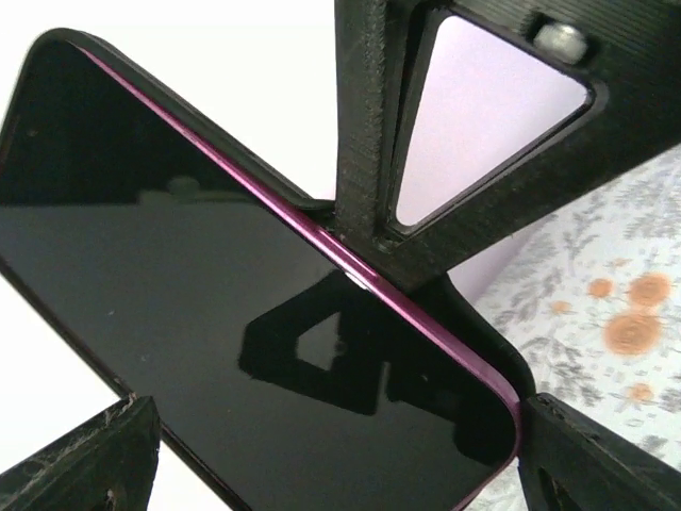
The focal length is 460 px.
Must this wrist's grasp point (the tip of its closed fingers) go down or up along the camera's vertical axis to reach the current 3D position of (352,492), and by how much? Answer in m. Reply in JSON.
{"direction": "down", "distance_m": 0.026}

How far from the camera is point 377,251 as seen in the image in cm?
9.9

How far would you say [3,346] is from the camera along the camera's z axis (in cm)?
36.2

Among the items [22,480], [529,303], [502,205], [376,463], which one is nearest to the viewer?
[22,480]

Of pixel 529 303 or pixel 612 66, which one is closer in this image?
pixel 612 66

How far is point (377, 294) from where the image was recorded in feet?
0.33

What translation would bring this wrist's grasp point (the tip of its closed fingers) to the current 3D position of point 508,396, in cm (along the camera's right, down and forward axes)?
(3.6, -0.5, 0.1)

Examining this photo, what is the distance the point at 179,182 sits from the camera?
108mm

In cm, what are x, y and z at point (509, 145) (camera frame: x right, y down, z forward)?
(17.6, -11.5, 48.7)

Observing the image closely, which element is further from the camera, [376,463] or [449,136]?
[449,136]

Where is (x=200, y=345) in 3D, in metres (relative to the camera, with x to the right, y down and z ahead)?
(-0.037, 0.024, 0.120)

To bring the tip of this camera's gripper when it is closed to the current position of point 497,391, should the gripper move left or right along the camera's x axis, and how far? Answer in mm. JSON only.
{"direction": "right", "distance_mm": 34}

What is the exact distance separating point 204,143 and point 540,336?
0.40 metres

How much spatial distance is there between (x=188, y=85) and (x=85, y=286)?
280 mm

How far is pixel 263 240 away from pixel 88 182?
2.03 inches

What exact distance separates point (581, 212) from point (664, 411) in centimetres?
22.8

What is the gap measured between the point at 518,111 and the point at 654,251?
0.615ft

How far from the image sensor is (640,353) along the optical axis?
35.0 centimetres

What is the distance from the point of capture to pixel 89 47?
10.7 cm

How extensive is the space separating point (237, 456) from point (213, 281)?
51 mm

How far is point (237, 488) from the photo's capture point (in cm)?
12.9

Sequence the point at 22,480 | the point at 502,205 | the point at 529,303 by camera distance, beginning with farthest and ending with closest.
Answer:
the point at 529,303 → the point at 502,205 → the point at 22,480

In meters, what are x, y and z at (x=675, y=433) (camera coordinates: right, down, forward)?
(0.216, 0.115, 0.302)

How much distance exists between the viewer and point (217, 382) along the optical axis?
4.79 inches

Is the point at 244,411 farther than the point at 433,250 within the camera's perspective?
Yes

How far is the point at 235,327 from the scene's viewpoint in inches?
4.52

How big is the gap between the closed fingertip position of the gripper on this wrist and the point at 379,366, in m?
0.02
